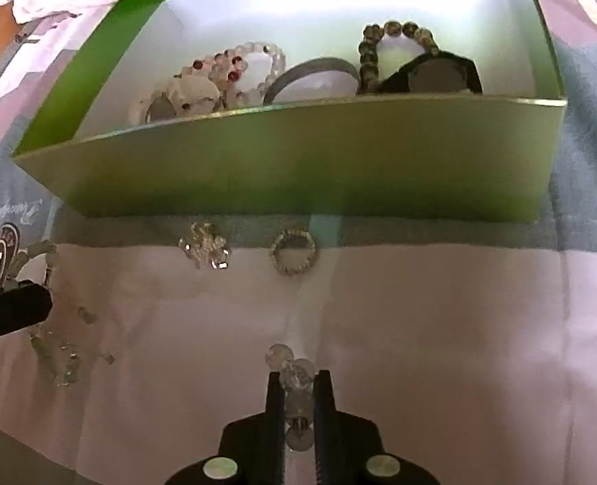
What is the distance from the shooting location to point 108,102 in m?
0.272

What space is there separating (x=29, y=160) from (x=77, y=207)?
5.3cm

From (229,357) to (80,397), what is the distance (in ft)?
0.308

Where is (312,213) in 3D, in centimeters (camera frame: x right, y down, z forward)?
(0.6, -1.4, 20.1)

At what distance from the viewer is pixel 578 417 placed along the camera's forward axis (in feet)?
0.392

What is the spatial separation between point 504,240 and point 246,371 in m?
0.122

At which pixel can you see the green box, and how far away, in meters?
[308, 173], 0.171 meters

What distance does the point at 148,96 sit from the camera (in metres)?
0.233

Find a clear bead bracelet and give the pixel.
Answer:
(288,370)

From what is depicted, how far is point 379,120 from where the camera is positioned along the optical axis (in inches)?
5.28

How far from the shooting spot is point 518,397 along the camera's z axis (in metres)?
0.132

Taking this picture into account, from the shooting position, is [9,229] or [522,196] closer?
[522,196]

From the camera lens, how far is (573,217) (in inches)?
6.11

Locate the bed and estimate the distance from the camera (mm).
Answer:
[515,346], 141 mm

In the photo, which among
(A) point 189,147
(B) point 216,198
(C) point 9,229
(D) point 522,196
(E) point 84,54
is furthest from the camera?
(C) point 9,229

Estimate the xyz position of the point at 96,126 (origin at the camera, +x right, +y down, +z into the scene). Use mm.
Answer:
(-140, -83, 265)

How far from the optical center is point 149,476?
0.162m

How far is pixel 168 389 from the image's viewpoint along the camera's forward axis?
0.593ft

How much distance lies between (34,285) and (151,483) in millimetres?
108

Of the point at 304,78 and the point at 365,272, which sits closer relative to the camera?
the point at 365,272
